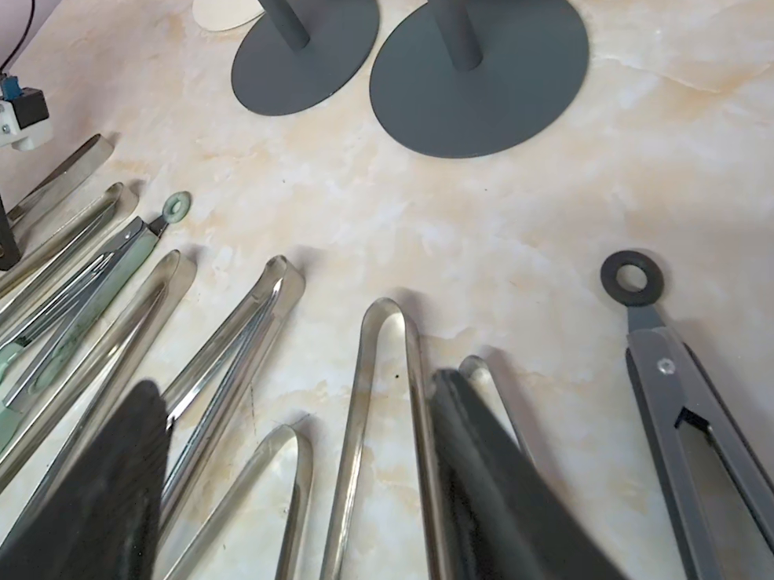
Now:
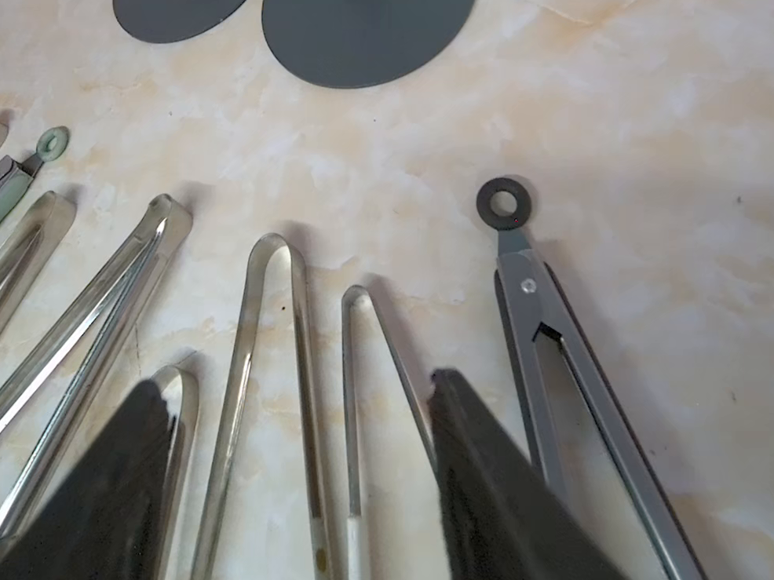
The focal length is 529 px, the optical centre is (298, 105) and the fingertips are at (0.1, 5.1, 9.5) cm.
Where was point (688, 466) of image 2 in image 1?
out of view
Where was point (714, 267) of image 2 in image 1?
out of view
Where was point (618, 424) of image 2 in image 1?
out of view
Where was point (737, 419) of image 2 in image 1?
out of view
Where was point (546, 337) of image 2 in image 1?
[691, 425]
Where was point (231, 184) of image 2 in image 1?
[342, 249]
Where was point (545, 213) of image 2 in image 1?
[681, 290]
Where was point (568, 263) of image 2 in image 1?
[711, 345]
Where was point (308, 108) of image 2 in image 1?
[417, 177]
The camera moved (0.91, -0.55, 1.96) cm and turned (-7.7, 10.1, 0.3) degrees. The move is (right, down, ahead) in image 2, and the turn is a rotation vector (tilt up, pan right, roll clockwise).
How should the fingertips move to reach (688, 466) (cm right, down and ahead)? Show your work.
In image 1: out of view, so can't triangulate
Depth: about 18.4 cm
Right of the camera: about 13.6 cm
Down from the camera: about 11.7 cm
From the fingertips = (right, down, depth) - fingertips = (13.6, 11.7, 18.4) - (0.1, 5.1, 9.5) = (13.5, 6.6, 8.9) cm
Would closing now pinch that exact spot? no
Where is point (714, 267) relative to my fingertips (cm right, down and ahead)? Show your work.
In image 1: out of view, so can't triangulate
Depth: about 20.9 cm
Right of the camera: about 16.5 cm
Down from the camera: about 6.0 cm
From the fingertips = (right, down, depth) - fingertips = (16.5, 6.0, 20.9) - (0.1, 5.1, 9.5) = (16.4, 0.9, 11.4) cm
Would closing now pinch that exact spot? no
